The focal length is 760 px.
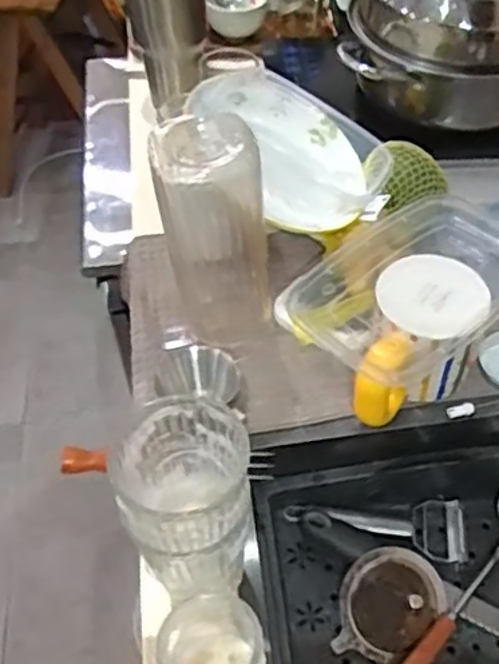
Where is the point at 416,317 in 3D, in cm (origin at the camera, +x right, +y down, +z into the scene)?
(14.1, -1.2, 62.2)

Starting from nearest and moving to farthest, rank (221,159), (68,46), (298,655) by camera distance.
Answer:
1. (221,159)
2. (298,655)
3. (68,46)

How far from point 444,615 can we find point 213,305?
1.142ft

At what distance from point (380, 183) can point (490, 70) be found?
0.214 metres

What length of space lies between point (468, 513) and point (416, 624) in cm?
14.2

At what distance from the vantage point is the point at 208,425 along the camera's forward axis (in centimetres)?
49.6

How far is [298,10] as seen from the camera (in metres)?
1.083

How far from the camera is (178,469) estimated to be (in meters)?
0.528

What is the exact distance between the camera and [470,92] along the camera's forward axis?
2.658 ft

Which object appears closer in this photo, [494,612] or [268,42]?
[494,612]

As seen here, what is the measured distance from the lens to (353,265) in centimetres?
67.7

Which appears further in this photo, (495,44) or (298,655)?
(495,44)

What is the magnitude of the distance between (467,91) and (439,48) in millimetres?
56

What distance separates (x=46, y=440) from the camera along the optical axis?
1.471 metres

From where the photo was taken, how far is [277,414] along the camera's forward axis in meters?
0.676

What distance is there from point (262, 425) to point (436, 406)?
15.9cm

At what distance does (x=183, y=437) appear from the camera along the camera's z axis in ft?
1.661

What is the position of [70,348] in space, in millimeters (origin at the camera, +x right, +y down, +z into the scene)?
(-409, 40, 1845)

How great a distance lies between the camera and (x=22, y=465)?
147.1 centimetres

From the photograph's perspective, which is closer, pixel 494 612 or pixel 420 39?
pixel 494 612

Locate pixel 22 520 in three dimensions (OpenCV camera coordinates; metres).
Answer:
(-0.407, 0.346, 1.450)

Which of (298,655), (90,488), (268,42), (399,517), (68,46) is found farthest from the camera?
(68,46)

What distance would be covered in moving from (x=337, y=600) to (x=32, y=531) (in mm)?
921
